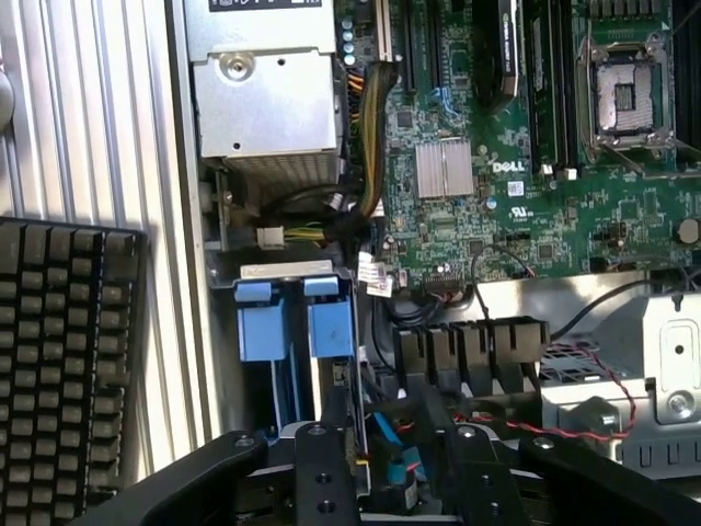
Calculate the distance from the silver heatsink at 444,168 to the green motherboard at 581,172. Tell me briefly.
Somewhere around 10.7 cm.
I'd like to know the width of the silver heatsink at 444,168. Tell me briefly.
Somewhere near 4.4 cm.
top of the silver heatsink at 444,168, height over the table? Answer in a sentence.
It reaches 2.7 cm.
